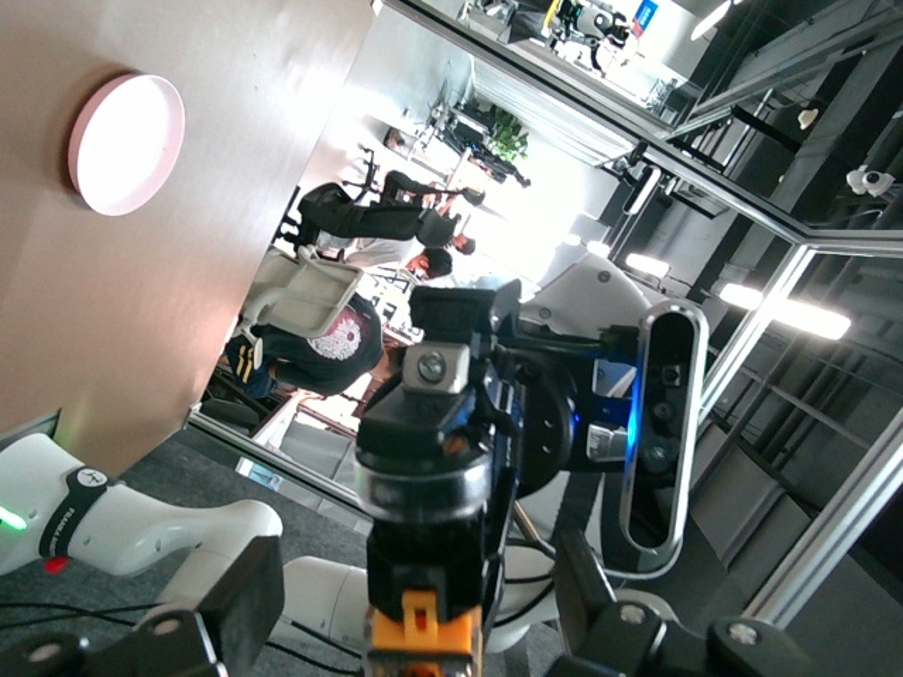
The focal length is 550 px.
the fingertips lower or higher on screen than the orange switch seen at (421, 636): higher
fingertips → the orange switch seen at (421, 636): 3.1 centimeters
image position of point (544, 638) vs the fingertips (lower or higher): lower
